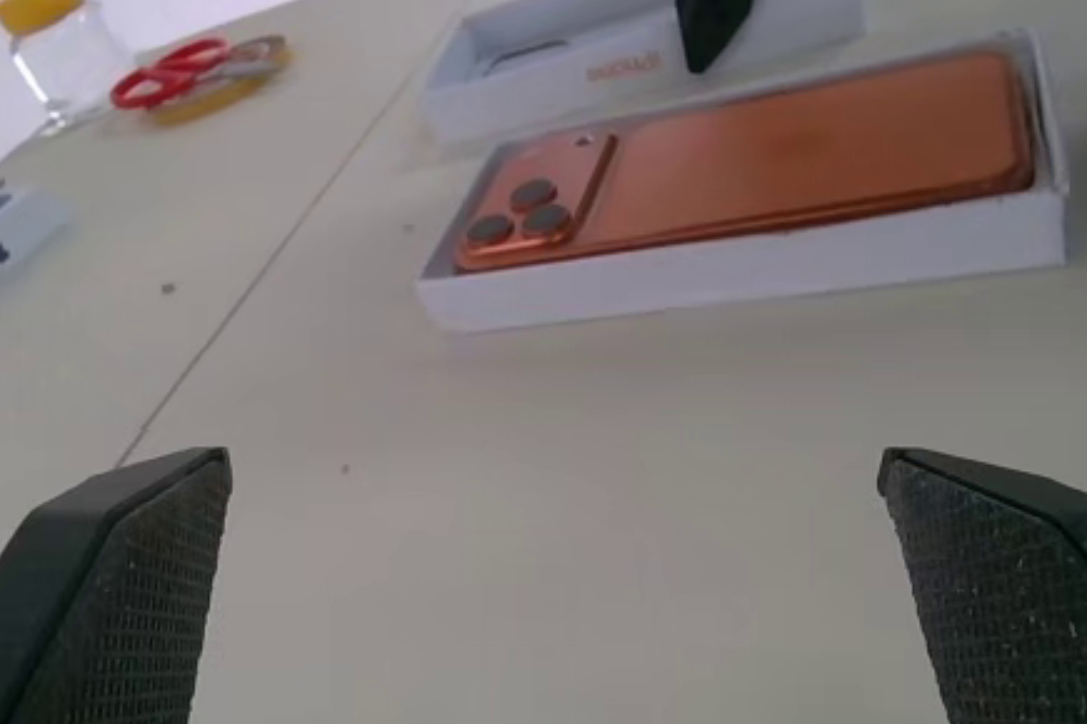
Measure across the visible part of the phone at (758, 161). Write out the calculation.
Physical size ≈ 15.7 cm
Endpoints: (476, 210), (1028, 115)
Apparent size = √((1028 - 476)² + (210 - 115)²) = 560 px
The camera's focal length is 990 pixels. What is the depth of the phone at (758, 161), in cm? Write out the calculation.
Depth = focal length × physical size / apparent size = 990 × 15.7 / 560 = 27.8 cm
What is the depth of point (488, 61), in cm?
47.9
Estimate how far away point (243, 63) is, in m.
0.634
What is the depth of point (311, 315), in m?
0.359
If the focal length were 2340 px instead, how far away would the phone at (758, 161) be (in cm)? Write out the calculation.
Depth = focal length × physical size / apparent size = 2340 × 15.7 / 560 = 65.6 cm
